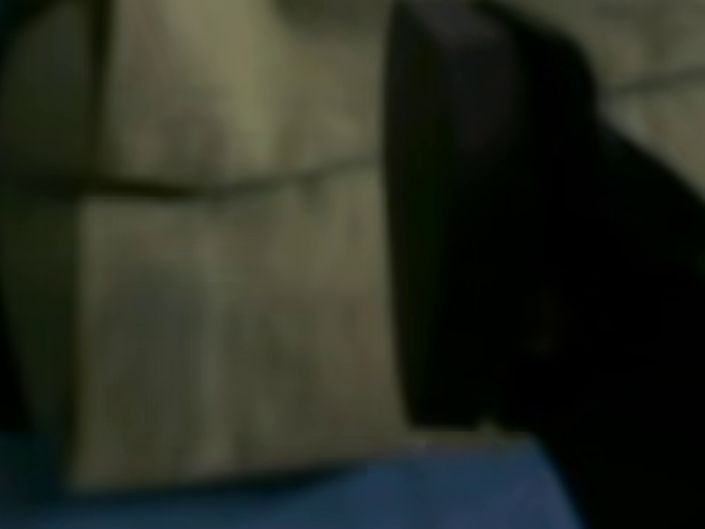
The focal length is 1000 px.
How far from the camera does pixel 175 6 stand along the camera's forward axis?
0.460 feet

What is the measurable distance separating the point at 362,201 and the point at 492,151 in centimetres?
7.4

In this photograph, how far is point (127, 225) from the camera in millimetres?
142

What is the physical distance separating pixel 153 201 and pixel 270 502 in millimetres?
60

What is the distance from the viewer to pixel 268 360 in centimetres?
14.9

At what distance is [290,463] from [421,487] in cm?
4.0

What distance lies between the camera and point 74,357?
0.14m

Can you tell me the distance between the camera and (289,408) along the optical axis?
15.0 centimetres

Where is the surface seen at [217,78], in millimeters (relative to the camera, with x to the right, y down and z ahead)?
(-20, -27, 142)

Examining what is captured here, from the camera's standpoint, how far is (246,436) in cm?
14.8

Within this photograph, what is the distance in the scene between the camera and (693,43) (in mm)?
184

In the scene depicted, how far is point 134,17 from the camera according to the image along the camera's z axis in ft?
0.45

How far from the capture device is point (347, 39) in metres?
0.17

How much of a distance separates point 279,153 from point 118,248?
0.03 metres

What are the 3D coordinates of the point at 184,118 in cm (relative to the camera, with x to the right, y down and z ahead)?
(-2.4, -2.1, 14.0)

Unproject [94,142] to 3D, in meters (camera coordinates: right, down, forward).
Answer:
(-0.037, -0.017, 0.139)
